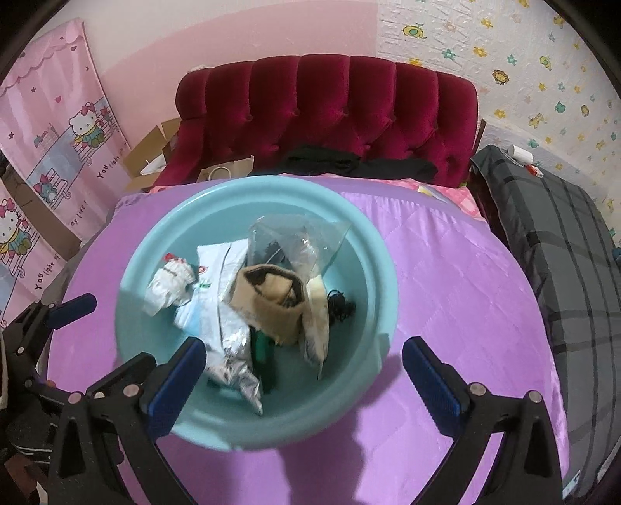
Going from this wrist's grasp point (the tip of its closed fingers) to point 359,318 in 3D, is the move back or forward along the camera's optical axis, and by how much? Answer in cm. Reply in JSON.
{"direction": "forward", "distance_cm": 8.1}

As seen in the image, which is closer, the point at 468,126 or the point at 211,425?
the point at 211,425

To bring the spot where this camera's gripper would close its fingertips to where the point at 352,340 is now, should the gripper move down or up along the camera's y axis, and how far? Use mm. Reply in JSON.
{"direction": "down", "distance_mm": 26}

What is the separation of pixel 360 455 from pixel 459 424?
7.40 inches

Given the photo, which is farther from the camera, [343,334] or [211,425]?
[343,334]

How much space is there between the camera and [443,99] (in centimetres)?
61.5

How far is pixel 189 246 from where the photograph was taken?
0.870ft

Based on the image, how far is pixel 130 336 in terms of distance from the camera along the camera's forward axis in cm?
17.8

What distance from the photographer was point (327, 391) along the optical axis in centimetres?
16.3

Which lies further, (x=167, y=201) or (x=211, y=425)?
(x=167, y=201)

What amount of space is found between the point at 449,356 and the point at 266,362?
0.672 ft

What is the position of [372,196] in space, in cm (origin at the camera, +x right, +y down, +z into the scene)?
(10.4, -11.5, 35.5)

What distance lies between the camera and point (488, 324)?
0.233m

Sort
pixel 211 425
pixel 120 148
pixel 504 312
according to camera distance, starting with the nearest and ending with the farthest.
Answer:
pixel 211 425, pixel 504 312, pixel 120 148

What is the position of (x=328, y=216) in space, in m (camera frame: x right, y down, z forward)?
(0.023, -0.056, 0.246)

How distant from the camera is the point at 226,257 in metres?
0.237

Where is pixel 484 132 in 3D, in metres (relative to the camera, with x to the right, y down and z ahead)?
(0.835, -0.644, 0.746)

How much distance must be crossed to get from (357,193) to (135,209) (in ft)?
1.389

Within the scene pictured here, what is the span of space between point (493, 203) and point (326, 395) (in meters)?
1.109

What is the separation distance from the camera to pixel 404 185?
1.288 ft

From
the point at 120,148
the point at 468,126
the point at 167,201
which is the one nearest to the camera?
the point at 167,201

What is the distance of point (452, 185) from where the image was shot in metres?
0.847

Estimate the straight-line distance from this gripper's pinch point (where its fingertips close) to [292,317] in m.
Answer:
0.061

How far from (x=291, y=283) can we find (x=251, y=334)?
7.8 centimetres

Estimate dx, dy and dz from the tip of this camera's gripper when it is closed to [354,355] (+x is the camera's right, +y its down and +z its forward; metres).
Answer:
(0.037, 0.031, 0.048)

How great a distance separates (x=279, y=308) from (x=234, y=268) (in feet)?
0.248

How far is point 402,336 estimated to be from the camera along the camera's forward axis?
246 millimetres
